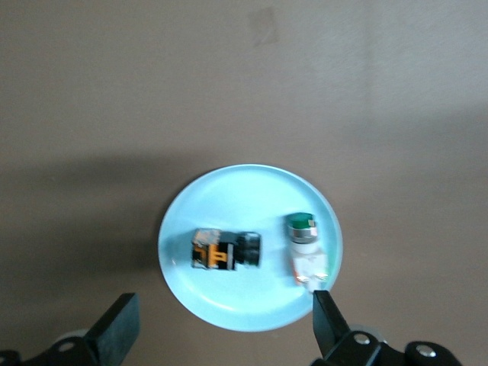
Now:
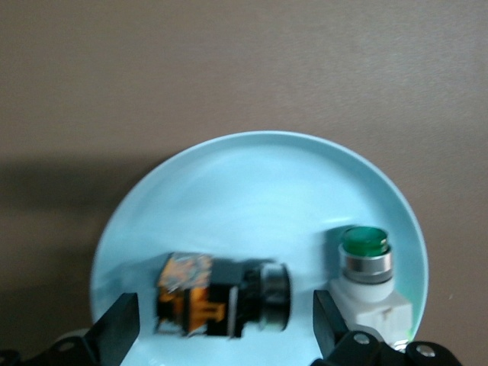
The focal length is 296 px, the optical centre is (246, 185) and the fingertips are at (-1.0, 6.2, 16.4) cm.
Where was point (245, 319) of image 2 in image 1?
[236, 260]
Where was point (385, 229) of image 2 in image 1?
[313, 214]
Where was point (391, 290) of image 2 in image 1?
[316, 247]
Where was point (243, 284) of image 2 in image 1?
[236, 243]
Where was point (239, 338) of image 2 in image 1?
[234, 270]
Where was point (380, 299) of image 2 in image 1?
[310, 251]
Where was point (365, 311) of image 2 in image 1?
[300, 257]
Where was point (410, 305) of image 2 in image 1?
[326, 255]
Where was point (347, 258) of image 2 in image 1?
[291, 229]
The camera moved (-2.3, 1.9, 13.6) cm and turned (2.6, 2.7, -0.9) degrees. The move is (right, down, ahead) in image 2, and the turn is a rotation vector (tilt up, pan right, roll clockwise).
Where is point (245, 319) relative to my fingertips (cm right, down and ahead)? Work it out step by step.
Same point in image 1: (236, 260)
Lens distortion: small
Without the rotation = (236, 260) rotated by (-2.6, -2.7, 0.9) degrees = (220, 274)
Parallax in y = 274 - 319 = -45 px
Pixels from centre = 274 - 185 = 89 px
Depth = (focal length * move down - pixels from centre * move ahead) / parallax = (296 * 1.9 - 89 * 13.6) / (-45) = (562.4 - 1210.4) / (-45) = -648 / (-45) = 14.4 cm
Right of the camera = (x - centre x) * depth / focal length = (245 - 246) * 14.4 / 296 = 0.0 cm
Down from the camera = (y - centre y) * depth / focal length = (319 - 185) * 14.4 / 296 = 6.5 cm
Offset = (right, down, depth) - fingertips = (0.0, 6.5, 14.4) - (-1.0, 6.2, 16.4) = (1.0, 0.3, -2.0) cm
Between the fingers? yes
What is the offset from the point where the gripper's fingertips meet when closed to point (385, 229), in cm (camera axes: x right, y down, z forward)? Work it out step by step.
Same point in image 1: (313, 214)
Lens distortion: small
Without the rotation = (313, 214) rotated by (-2.6, -2.7, 0.9) degrees = (298, 228)
Parallax in x = 298 - 385 = -87 px
Pixels from centre = 298 - 246 = 52 px
Depth = (focal length * move right - pixels from centre * move ahead) / parallax = (296 * (-2.3) - 52 * 13.6) / (-87) = (-680.8 - 707.2) / (-87) = -1388 / (-87) = 16.0 cm
Right of the camera = (x - centre x) * depth / focal length = (385 - 246) * 16.0 / 296 = 7.5 cm
Down from the camera = (y - centre y) * depth / focal length = (229 - 185) * 16.0 / 296 = 2.4 cm
Offset = (right, down, depth) - fingertips = (7.5, 2.4, 16.0) - (-1.0, 6.2, 16.4) = (8.5, -3.8, -0.4) cm
Between the fingers? no
